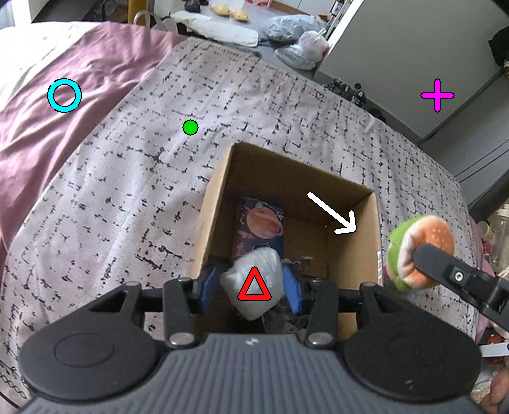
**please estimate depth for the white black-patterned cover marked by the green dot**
I'd say 0.311 m.

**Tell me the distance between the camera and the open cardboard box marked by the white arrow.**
0.237 m or so.

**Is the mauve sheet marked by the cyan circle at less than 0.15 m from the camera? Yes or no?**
No

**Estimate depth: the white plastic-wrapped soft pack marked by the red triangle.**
Approximately 0.143 m.

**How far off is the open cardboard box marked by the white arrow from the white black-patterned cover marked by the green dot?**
Roughly 0.250 m.

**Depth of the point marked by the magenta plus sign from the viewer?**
It's about 1.005 m away.

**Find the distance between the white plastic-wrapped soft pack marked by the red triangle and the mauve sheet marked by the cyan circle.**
~0.423 m

